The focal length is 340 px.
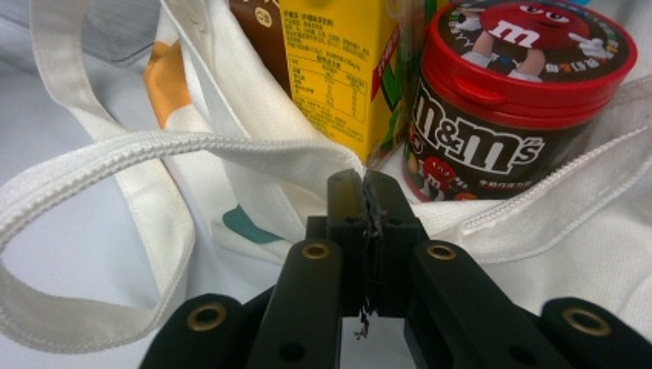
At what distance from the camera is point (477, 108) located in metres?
0.11

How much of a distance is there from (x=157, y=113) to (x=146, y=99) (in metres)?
0.05

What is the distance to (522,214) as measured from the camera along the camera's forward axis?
3.85 inches

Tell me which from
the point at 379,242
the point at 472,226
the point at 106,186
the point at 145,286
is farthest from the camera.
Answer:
the point at 106,186

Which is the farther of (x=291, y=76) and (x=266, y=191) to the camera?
(x=291, y=76)

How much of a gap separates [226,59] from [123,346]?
0.392 feet

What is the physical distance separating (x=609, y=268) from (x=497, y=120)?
0.06 meters

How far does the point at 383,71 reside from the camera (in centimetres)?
12.3

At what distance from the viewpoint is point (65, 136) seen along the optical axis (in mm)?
208

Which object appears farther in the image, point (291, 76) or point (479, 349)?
point (291, 76)

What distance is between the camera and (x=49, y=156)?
0.20 metres

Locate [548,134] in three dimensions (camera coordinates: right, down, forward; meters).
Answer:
(0.073, -0.016, 0.108)

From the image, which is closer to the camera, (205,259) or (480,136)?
(480,136)

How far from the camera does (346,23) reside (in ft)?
0.36

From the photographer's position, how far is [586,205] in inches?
3.84

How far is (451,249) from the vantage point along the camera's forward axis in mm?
71

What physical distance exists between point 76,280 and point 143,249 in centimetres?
3.0

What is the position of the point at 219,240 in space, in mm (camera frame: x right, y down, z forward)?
(-46, 25, 146)

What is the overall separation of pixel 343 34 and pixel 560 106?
0.07 m

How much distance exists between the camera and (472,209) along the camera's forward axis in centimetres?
10.3

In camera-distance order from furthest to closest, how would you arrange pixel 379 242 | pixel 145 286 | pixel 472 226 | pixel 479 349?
pixel 145 286
pixel 472 226
pixel 379 242
pixel 479 349

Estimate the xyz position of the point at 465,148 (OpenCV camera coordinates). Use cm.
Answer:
(5.2, -1.3, 12.4)

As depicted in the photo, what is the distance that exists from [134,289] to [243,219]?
2.23 inches
